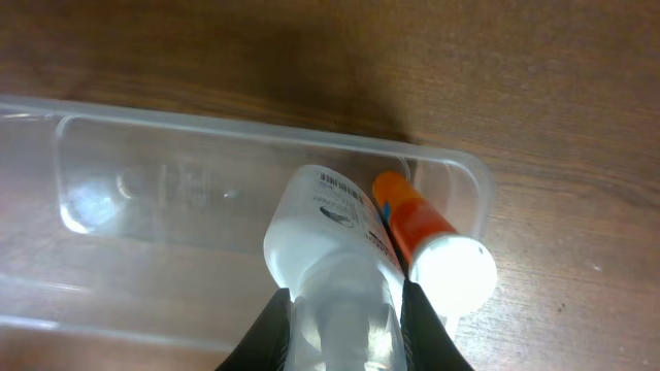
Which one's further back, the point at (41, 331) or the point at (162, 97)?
point at (41, 331)
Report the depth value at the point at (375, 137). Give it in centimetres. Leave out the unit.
26.1
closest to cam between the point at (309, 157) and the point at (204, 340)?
point at (309, 157)
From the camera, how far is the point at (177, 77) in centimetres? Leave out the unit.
25.4
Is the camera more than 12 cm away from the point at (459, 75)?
yep
